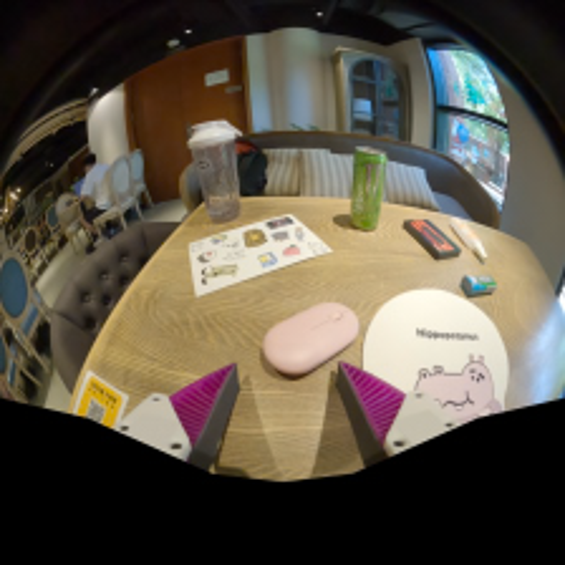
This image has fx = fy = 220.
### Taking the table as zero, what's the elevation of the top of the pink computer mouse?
0.019 meters

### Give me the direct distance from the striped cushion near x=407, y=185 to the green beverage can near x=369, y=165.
0.915 meters

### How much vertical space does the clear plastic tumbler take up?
0.200 meters

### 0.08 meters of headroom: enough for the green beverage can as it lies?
No

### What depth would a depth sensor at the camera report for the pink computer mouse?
0.201 meters

